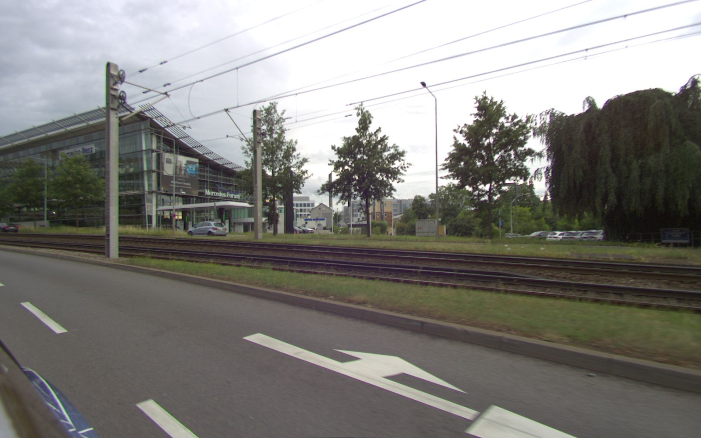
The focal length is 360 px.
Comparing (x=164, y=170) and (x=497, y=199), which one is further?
(x=164, y=170)

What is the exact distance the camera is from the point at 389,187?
29604 millimetres

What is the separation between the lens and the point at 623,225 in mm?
27938

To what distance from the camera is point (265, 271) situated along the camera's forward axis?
37.8ft

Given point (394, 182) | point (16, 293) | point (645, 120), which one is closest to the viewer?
point (16, 293)

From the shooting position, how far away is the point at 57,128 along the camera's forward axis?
7257 cm

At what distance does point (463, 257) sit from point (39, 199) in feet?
226

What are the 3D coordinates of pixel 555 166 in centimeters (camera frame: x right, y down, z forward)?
(1452, -343, 2515)

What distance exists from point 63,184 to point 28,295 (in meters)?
55.9

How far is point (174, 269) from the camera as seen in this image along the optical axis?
33.5 feet

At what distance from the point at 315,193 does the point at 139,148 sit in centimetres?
5003

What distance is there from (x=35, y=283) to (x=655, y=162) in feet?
93.9

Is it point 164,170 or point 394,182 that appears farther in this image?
point 164,170

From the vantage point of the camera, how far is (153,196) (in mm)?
67488

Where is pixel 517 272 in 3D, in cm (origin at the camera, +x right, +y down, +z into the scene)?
(460, 142, 969)

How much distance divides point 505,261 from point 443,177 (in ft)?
61.0

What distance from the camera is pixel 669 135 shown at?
2127 cm

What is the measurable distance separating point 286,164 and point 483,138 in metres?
19.1

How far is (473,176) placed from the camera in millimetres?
24827

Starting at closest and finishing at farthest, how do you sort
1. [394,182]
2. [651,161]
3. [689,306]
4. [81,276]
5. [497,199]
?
[689,306] → [81,276] → [651,161] → [497,199] → [394,182]

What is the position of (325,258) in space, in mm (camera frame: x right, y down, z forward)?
(-710, 1458, 13430)

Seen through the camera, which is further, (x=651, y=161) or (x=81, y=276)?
(x=651, y=161)

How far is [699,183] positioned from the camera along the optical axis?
68.1ft
